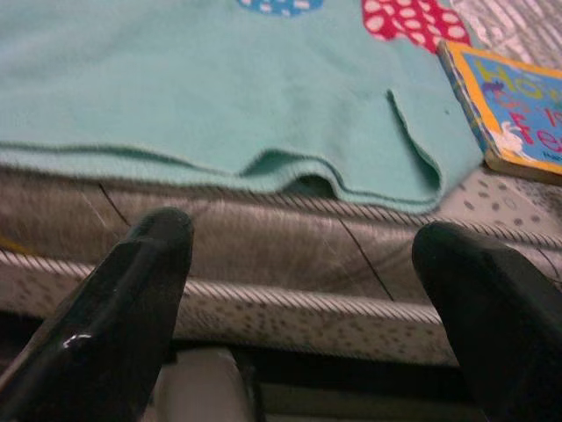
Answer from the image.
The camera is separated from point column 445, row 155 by 26.4 centimeters.
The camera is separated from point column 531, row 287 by 6.5 centimeters.
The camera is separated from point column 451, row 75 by 35.4 centimeters.
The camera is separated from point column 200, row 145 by 22.2 centimeters.
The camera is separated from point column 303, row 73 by 29.8 centimeters.
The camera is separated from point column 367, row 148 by 25.3 centimeters.
